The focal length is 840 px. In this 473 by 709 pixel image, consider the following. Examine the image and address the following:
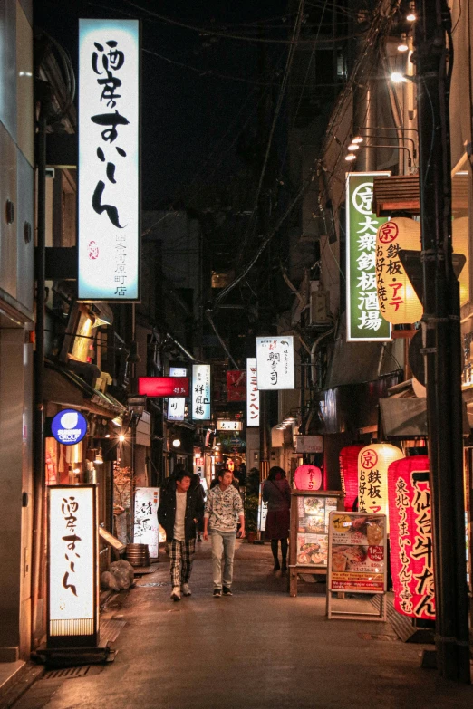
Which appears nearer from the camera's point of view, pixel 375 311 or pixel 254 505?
pixel 375 311

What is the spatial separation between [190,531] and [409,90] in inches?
361

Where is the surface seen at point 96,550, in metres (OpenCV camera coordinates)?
(-1.69, 2.36, 10.16)

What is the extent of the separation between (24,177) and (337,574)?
708 cm

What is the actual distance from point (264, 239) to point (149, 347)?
25.9 feet

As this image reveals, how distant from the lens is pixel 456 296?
8.79 meters

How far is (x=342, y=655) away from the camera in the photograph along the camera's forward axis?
9.64 metres

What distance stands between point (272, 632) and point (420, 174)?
606cm

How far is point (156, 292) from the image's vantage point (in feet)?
127

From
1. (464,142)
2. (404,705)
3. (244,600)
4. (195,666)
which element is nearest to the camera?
(404,705)

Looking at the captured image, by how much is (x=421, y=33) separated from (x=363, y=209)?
293 inches

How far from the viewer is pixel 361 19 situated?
58.3ft

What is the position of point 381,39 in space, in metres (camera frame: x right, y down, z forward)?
(2.72, -5.94, 15.87)

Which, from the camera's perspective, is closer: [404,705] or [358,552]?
[404,705]

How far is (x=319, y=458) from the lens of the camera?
29062 millimetres

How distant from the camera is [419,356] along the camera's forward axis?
898 centimetres

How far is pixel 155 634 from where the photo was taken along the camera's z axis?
11.2 metres

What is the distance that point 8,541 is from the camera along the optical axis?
33.1ft

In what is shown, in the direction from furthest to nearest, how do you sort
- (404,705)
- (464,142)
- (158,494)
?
(158,494), (464,142), (404,705)

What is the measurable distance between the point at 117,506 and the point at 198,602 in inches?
356

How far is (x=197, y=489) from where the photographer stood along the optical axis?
15.0m

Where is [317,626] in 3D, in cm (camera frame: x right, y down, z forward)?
(111, 371, 1150)

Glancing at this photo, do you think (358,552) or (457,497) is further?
(358,552)
